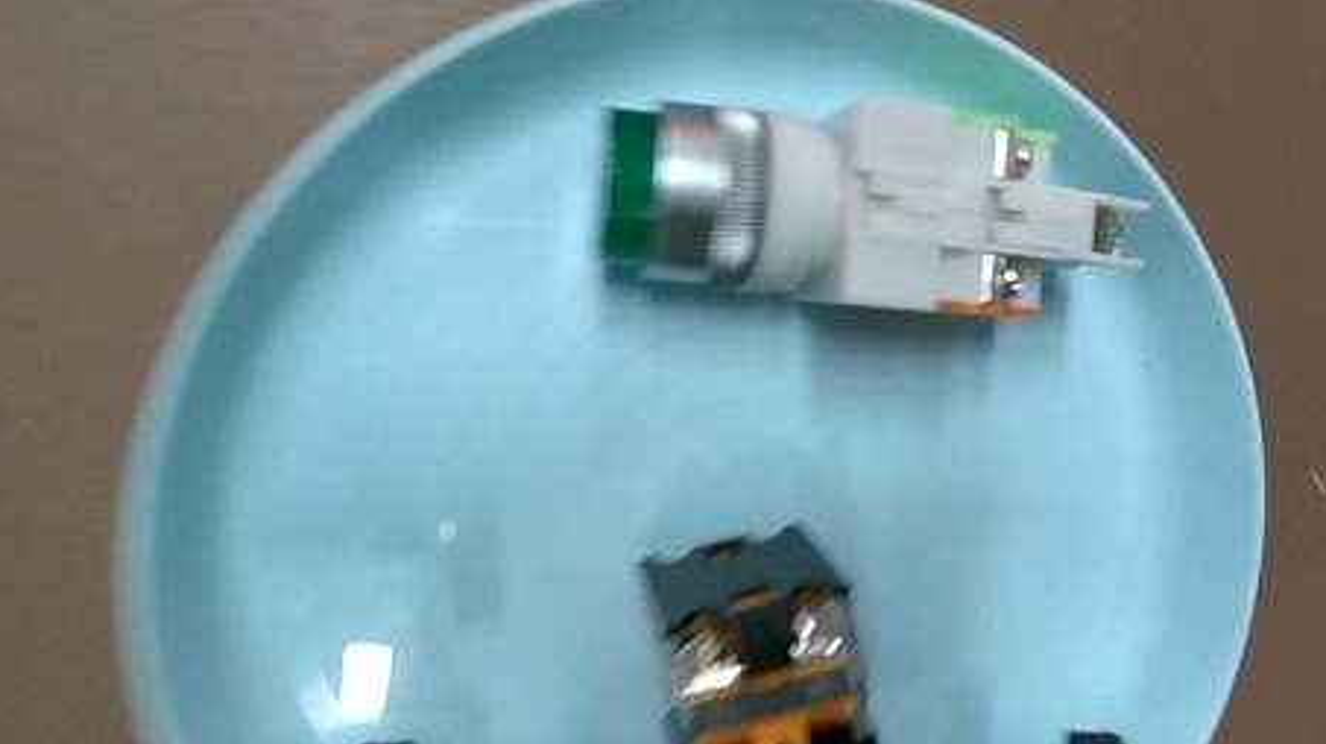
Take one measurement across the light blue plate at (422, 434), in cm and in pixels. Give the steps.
True size ≈ 18.6 cm
Opposite edges: (124, 499), (1263, 499)
Size in the image = 1263 - 124 = 1139 px
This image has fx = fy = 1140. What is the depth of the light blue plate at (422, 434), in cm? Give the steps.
Depth = focal length * true size / size in the image = 1140 * 18.6 / 1139 = 18.6 cm
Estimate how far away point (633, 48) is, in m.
0.179
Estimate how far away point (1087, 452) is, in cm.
21.1
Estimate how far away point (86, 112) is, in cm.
16.8
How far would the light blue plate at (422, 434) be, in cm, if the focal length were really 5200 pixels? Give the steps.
Depth = focal length * true size / size in the image = 5200 * 18.6 / 1139 = 84.9 cm
